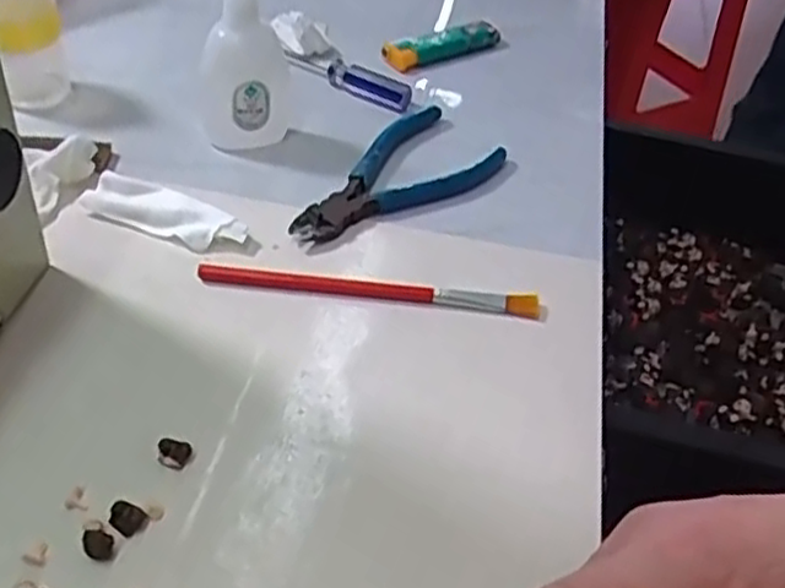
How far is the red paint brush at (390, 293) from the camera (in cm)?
35.1
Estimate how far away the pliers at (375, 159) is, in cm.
40.9
